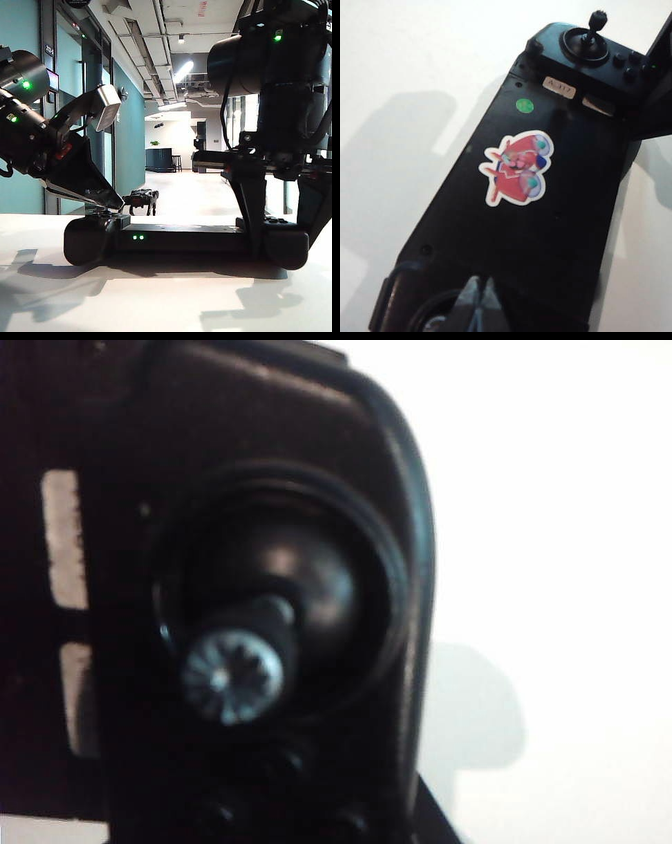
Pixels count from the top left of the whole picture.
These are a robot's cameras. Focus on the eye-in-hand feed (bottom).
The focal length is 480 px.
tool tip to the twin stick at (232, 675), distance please 47 millimetres.
